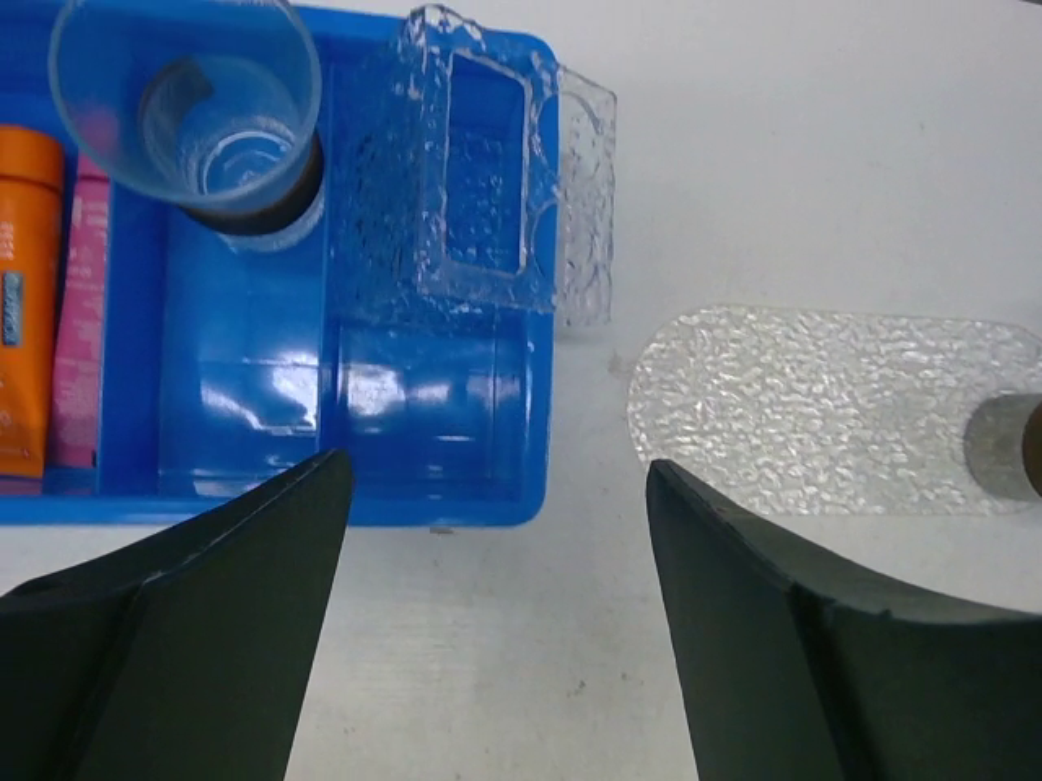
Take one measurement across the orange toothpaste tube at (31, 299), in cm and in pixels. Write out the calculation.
Physical span ~ 14.9 cm
Edge pixels: (31, 130), (31, 475)
Span in pixels = 475 - 130 = 345 px
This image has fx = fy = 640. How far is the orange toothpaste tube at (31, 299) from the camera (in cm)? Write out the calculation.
Distance = focal length * physical span / span in pixels = 640 * 14.9 / 345 = 27.6 cm
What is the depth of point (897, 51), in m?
0.383
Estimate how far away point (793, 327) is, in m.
0.368
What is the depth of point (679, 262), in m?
0.357
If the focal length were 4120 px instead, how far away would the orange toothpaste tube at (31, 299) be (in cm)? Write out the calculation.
Distance = focal length * physical span / span in pixels = 4120 * 14.9 / 345 = 177.9 cm
